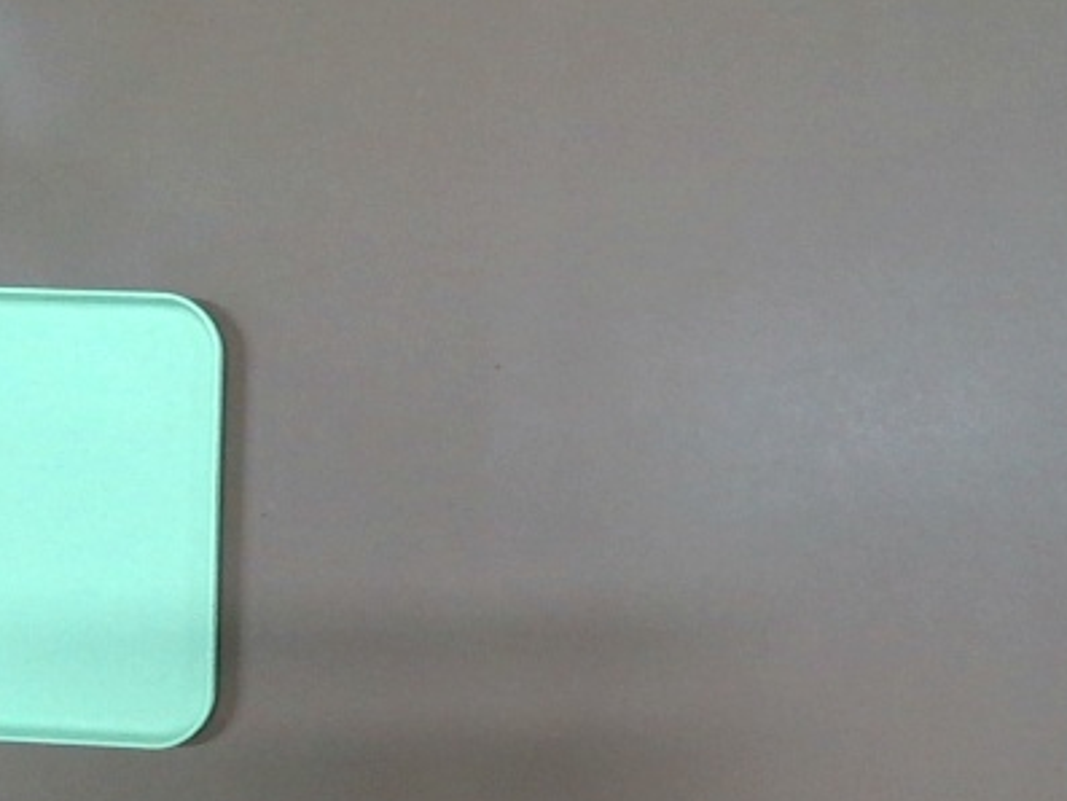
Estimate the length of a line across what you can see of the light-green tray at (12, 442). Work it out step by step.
Actual size: about 26.5 cm
Edge pixels: (6, 738), (15, 292)
Apparent size = sqrt((15 - 6)^2 + (738 - 292)^2) = 446 px
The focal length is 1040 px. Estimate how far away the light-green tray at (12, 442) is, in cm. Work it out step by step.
Distance = focal length * actual size / apparent size = 1040 * 26.5 / 446 = 61.8 cm
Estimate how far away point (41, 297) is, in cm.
60.5
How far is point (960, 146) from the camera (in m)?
0.59
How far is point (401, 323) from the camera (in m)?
0.60
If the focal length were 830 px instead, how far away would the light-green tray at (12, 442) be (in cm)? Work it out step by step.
Distance = focal length * actual size / apparent size = 830 * 26.5 / 446 = 49.3 cm
